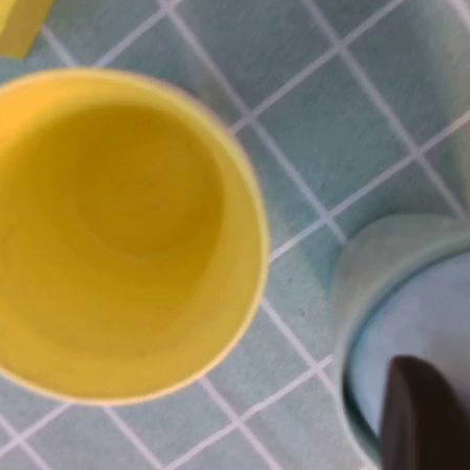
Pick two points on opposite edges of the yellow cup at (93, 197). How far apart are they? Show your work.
Real size ≈ 7.2 cm
Edges: (93, 70), (93, 402)
Size in pixels = 402 - 70 = 332 px
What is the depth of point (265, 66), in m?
0.22
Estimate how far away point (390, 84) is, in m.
0.22
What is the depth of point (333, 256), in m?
0.23
